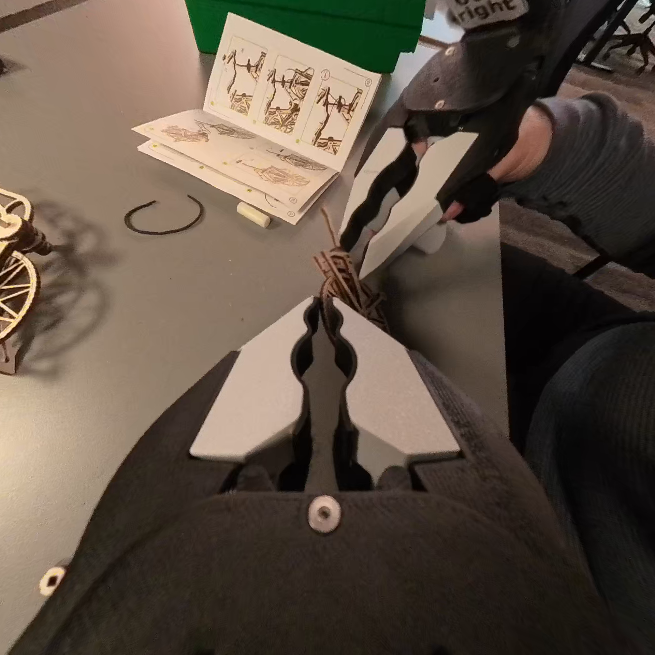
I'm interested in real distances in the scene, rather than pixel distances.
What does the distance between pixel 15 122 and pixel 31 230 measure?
0.179 metres

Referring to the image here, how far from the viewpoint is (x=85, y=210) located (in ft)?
0.683

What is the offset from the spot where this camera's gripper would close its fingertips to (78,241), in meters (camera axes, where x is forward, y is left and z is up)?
(0.043, 0.177, 0.046)

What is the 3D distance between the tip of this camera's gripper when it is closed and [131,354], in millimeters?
122

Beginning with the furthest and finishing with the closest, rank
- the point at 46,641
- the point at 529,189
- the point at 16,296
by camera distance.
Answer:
the point at 529,189 → the point at 16,296 → the point at 46,641

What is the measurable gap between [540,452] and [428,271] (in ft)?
0.615

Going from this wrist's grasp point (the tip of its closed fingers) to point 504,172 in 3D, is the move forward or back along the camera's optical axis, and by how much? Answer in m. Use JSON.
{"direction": "forward", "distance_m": 0.051}

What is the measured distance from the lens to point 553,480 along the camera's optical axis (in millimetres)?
221

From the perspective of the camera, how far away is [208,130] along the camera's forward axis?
25.9cm

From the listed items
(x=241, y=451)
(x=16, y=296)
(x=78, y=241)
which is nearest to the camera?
(x=241, y=451)

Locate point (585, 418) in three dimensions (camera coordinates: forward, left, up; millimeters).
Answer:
(219, -206, -72)

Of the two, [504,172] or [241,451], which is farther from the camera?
[504,172]

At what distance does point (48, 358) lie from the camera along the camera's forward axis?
156mm

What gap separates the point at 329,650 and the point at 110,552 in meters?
0.040

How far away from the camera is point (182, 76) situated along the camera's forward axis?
0.317 metres

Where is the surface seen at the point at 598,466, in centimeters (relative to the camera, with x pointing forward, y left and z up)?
(19.2, -18.9, -9.7)

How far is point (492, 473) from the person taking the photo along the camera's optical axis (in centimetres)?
6.1

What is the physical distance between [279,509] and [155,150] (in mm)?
312

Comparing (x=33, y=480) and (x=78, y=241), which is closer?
(x=33, y=480)

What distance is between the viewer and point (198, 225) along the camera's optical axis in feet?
0.715

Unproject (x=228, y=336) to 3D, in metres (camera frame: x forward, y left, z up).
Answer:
(0.178, 0.064, -0.006)

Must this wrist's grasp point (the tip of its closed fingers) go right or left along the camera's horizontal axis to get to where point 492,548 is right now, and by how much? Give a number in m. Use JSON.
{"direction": "right", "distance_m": 0.027}

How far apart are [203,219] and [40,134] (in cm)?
17.3

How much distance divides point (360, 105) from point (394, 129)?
10.0 centimetres

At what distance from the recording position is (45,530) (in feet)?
0.402

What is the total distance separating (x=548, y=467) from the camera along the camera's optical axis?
22.8cm

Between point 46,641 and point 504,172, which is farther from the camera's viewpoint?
point 504,172
